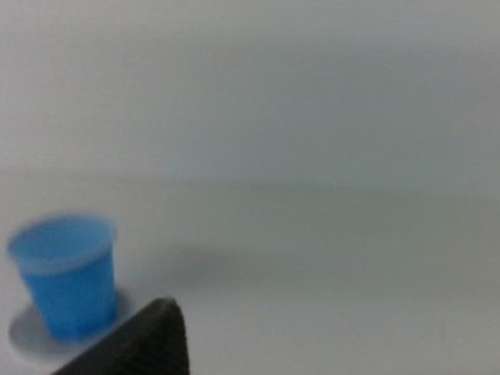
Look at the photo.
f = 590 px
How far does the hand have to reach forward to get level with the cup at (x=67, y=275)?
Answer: Approx. 0.253 m.
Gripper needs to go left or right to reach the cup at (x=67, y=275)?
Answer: Left.
